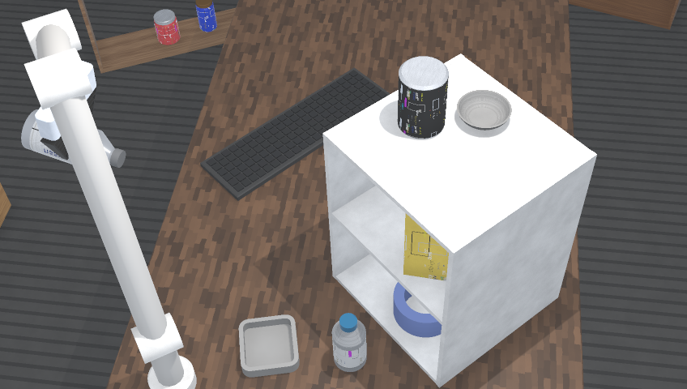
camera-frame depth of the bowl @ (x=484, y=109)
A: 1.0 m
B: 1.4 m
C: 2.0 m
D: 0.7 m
B
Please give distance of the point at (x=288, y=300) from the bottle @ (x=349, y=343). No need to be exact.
0.2 m
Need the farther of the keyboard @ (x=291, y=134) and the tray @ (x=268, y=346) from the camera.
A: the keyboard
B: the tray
A
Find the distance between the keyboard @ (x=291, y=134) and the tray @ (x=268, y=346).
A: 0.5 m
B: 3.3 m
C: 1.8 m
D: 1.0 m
A
